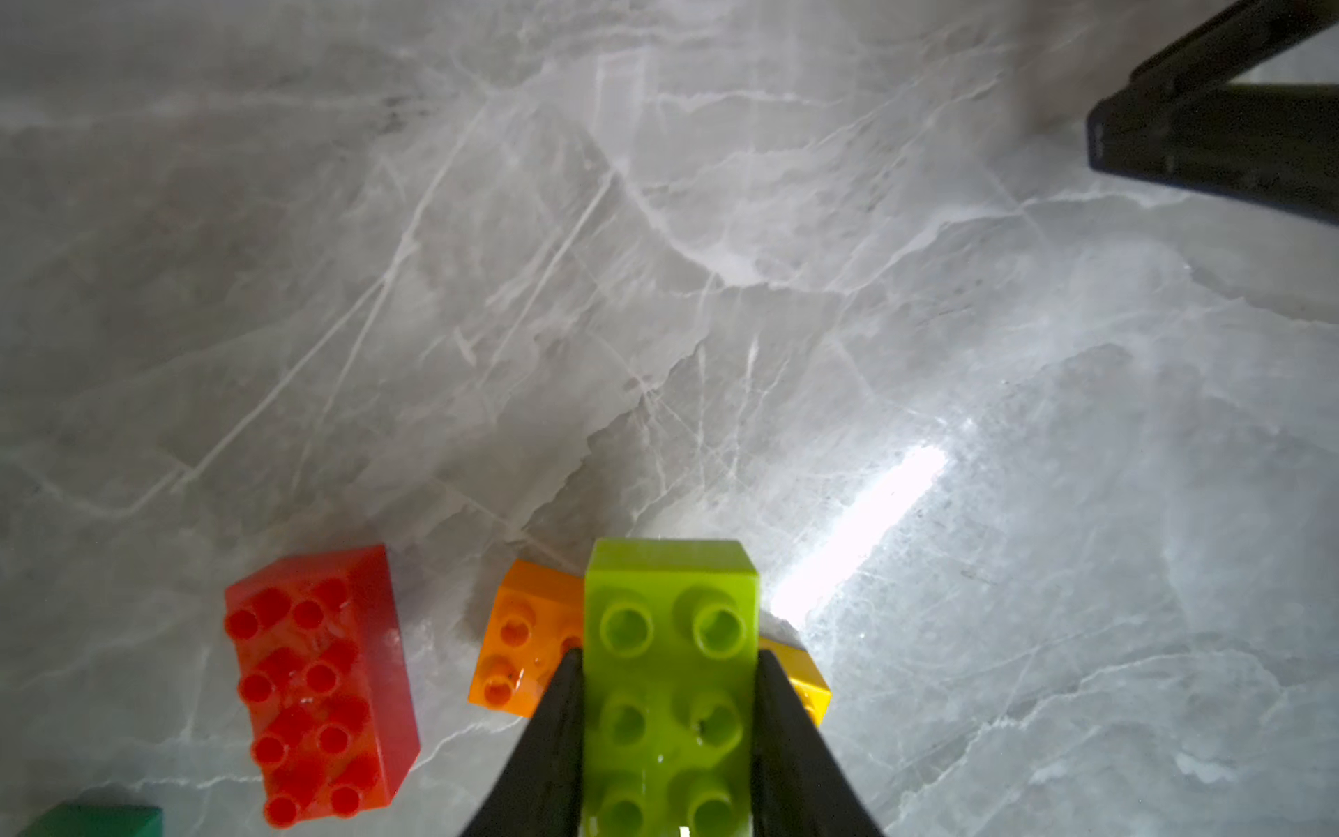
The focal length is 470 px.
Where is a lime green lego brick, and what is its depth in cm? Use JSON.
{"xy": [671, 594], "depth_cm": 8.4}
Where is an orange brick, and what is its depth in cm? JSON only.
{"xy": [532, 635], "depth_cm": 12.4}
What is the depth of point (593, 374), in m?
0.141
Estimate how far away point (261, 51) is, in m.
0.128
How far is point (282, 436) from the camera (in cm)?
13.7
